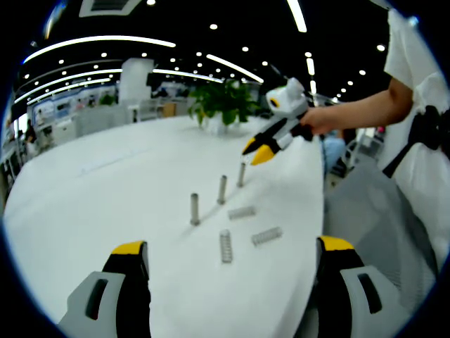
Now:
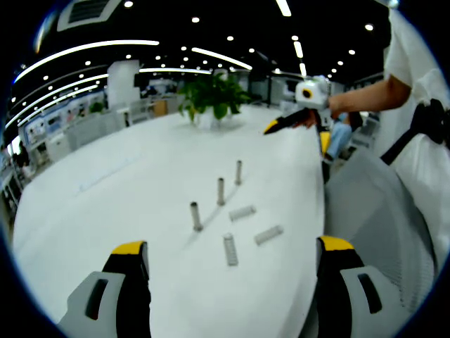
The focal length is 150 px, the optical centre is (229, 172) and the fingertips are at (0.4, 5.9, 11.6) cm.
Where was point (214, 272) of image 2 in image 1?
[207, 268]
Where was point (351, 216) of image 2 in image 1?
[351, 228]
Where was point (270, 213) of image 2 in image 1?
[269, 216]
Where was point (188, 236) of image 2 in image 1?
[185, 229]
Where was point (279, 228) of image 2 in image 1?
[278, 231]
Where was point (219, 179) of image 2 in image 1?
[222, 177]
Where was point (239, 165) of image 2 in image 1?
[243, 168]
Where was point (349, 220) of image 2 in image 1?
[348, 232]
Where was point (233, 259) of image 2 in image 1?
[229, 256]
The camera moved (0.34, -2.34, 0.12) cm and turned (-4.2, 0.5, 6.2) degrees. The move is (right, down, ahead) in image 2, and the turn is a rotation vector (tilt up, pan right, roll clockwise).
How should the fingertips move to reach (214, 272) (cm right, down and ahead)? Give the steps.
In image 1: (207, 268)
Lens distortion: too large to triangulate
Depth ~ 17.1 cm
Right of the camera ~ -2.1 cm
Down from the camera ~ 13.7 cm
Offset = (right, down, depth) - fingertips = (-2.1, 13.7, 17.1) - (0.4, 5.9, 11.6) = (-2.5, 7.8, 5.5) cm
Is that point where the fingertips would close? no
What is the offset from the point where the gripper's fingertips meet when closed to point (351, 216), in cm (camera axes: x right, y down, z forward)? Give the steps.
In image 1: (351, 228)
Lens distortion: too large to triangulate
Depth ~ 21.7 cm
Right of the camera ~ 24.6 cm
Down from the camera ~ 8.9 cm
Offset = (right, down, depth) - fingertips = (24.6, 8.9, 21.7) - (0.4, 5.9, 11.6) = (24.2, 3.0, 10.1) cm
Is that point where the fingertips would close? no
